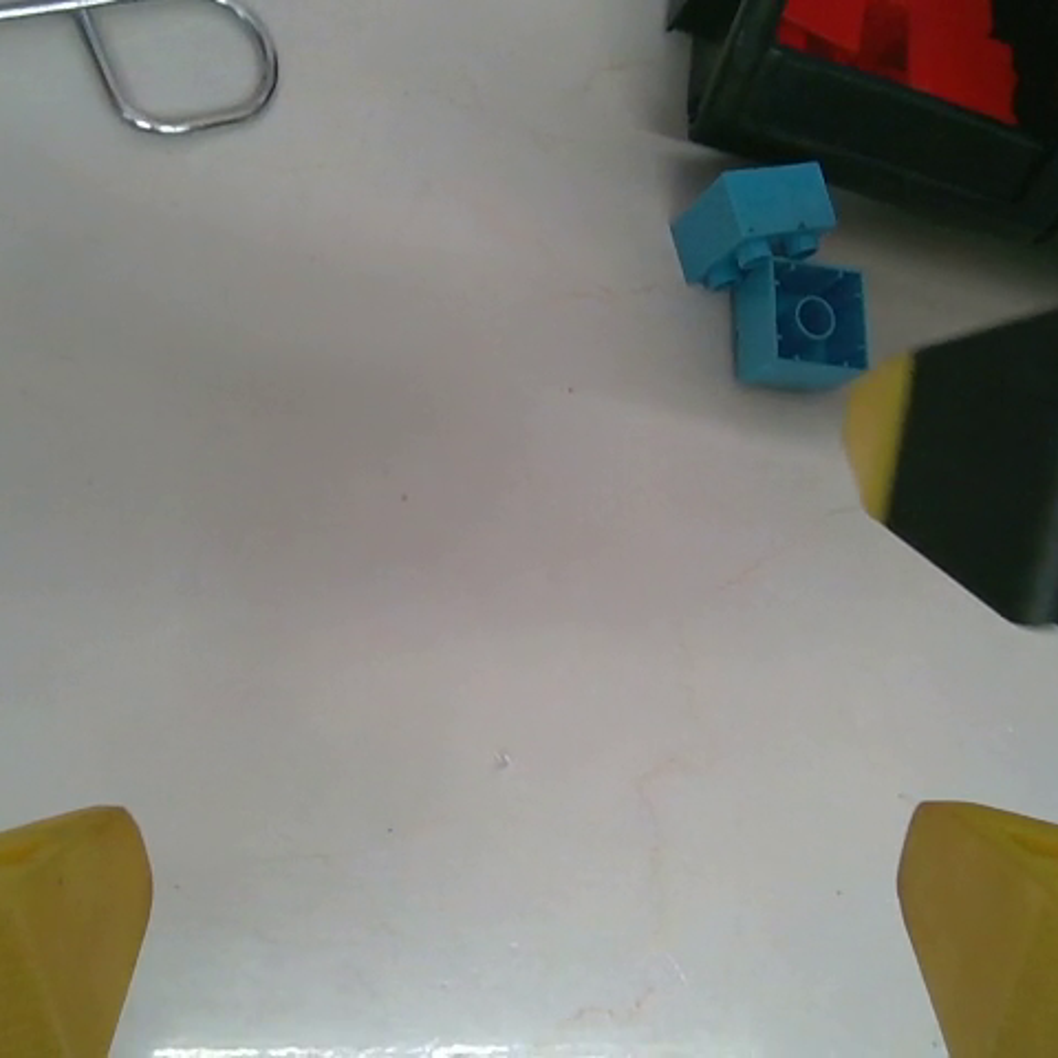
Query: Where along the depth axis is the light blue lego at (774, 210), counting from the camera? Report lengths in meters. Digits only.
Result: 0.24
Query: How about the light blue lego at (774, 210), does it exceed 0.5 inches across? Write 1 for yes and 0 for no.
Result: 1
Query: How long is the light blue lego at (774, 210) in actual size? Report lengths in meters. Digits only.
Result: 0.04
